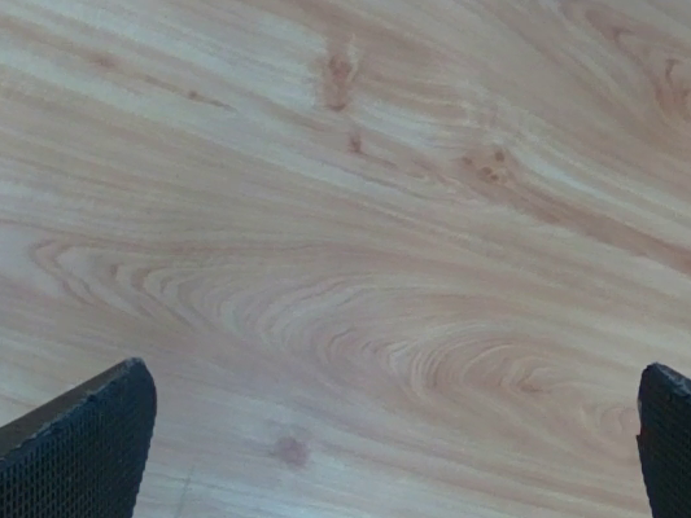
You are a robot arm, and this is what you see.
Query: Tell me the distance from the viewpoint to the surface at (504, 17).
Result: 43.0 cm.
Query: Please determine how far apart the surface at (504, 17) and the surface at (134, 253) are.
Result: 22.3 cm.
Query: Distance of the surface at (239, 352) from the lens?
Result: 36.2 cm.
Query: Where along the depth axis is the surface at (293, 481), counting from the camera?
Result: 36.7 cm.
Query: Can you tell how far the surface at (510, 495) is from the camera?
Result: 40.8 cm.
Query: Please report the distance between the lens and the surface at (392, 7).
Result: 40.5 cm.
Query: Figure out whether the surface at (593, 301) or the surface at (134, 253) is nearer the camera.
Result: The surface at (134, 253).
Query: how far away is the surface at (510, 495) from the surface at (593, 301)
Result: 11.0 cm.
